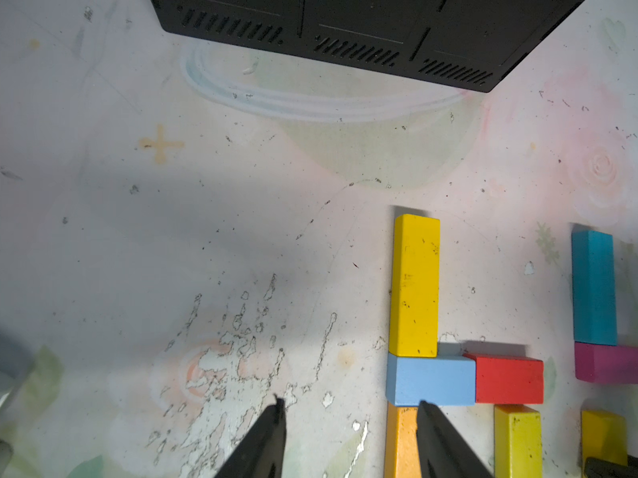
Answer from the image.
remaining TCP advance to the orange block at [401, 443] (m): 0.037
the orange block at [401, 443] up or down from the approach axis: down
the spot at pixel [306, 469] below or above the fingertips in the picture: below
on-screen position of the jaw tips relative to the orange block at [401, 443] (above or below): above
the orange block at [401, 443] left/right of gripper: right
